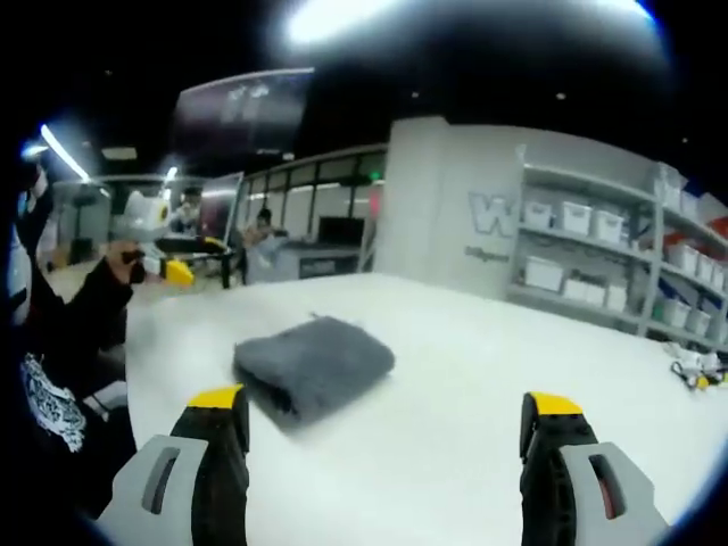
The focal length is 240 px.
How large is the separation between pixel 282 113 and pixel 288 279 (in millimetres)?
2083

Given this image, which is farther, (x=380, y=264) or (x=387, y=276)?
(x=380, y=264)

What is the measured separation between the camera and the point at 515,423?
0.240m

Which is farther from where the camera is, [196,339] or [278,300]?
[278,300]

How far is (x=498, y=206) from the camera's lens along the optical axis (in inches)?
97.16

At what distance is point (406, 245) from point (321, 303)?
2.690m

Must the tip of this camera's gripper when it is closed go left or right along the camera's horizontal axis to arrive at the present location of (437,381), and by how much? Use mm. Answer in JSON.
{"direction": "right", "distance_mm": 81}

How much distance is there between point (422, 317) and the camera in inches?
25.93

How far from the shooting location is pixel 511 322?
0.681 metres

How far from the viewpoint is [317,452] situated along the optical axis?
189 millimetres

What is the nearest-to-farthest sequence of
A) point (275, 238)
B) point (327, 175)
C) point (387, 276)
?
point (387, 276) → point (275, 238) → point (327, 175)

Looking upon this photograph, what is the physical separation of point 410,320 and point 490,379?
0.294 m

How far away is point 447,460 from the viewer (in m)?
0.191

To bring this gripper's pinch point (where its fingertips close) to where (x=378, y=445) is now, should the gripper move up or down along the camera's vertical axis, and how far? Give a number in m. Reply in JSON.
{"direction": "down", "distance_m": 0.116}

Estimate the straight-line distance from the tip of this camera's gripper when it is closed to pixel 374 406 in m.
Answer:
0.181

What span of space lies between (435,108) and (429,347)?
3.469 m

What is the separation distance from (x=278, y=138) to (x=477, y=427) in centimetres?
87.3

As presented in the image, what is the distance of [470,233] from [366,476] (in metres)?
2.893

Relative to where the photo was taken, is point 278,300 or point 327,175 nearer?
point 278,300

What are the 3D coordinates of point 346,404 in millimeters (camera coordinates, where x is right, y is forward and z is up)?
(-40, 273, -153)

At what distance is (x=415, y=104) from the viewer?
275.5 centimetres

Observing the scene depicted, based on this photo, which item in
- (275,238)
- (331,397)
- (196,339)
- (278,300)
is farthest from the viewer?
(275,238)

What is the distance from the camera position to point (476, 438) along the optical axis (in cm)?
22.1

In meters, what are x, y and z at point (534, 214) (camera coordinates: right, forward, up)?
(1.451, 1.849, 0.626)

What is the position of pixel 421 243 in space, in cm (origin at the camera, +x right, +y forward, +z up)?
(57.3, 313.0, 49.6)

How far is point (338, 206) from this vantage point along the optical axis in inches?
174.36

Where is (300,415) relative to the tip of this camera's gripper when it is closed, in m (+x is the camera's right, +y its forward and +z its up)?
(-0.099, 0.106, -0.097)
